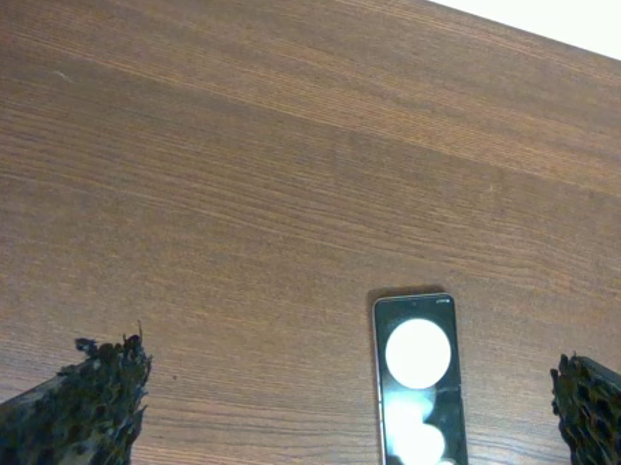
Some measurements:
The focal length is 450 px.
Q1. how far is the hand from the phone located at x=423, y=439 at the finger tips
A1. 30.9 cm

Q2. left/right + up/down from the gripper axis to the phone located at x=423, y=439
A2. 5.3 cm right; 24.9 cm down

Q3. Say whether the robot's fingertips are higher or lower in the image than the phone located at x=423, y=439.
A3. higher

